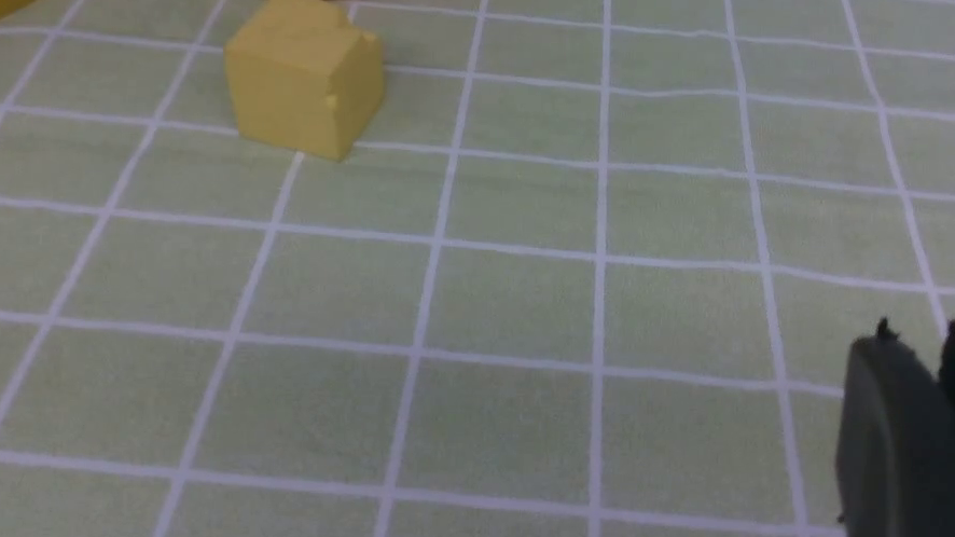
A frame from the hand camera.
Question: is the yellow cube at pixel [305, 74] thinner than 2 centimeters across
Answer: No.

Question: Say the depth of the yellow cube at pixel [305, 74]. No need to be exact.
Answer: Maybe 11 inches.

